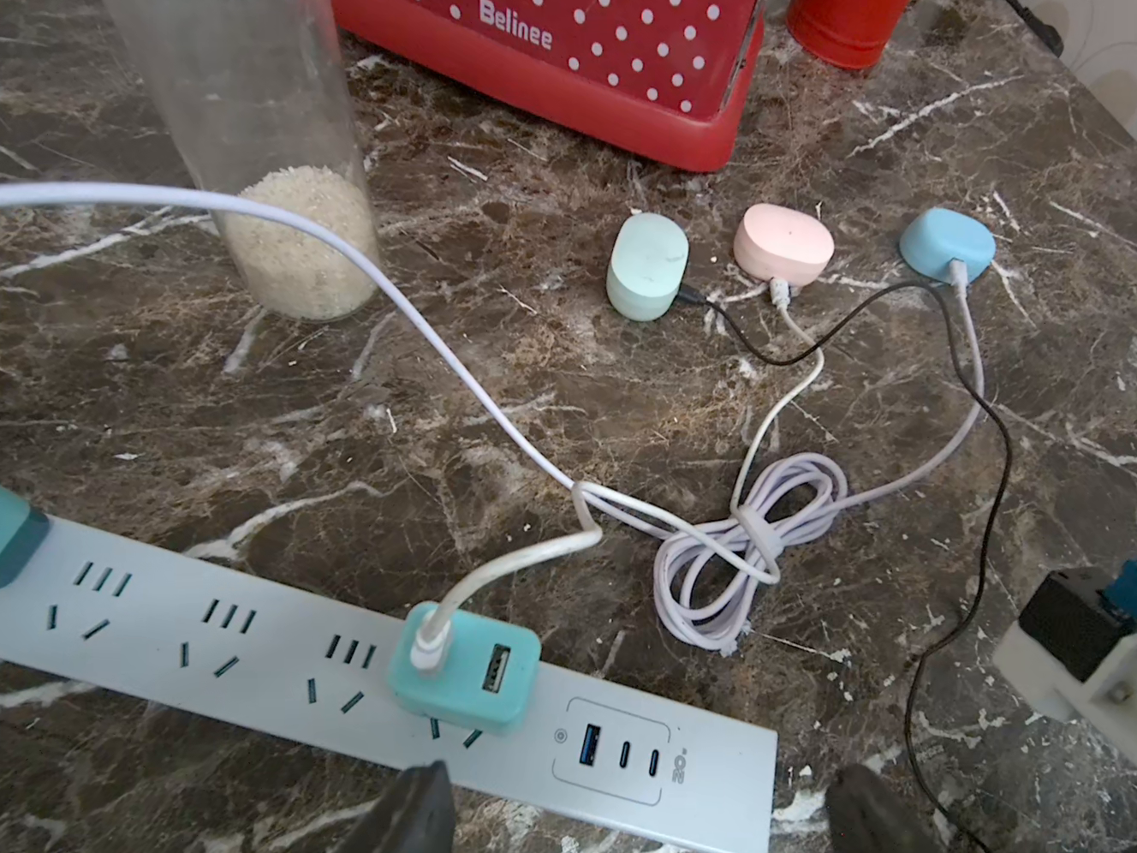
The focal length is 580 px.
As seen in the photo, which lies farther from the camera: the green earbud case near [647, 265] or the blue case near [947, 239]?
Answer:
the blue case
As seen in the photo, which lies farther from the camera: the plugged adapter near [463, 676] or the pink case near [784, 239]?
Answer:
the pink case
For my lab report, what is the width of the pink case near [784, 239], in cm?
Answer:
4.2 centimeters
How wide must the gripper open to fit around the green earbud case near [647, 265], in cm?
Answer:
4.0 centimeters
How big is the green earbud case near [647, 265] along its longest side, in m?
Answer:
0.059 meters
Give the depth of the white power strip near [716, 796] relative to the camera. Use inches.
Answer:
8.1 inches
